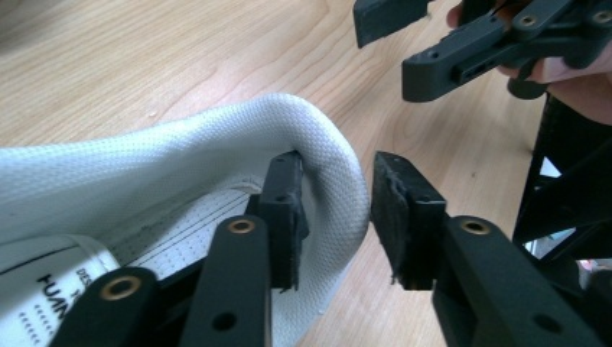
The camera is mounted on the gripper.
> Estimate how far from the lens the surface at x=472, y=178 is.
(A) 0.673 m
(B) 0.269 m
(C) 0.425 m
B
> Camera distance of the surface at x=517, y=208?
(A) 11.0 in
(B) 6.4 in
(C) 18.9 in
A
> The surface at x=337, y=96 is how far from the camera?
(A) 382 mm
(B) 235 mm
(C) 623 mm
B
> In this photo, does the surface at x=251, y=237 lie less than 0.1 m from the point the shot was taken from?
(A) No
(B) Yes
B
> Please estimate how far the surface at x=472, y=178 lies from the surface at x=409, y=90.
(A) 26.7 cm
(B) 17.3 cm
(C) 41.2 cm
B
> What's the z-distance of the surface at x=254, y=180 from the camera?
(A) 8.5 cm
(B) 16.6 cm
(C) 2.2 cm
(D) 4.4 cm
B
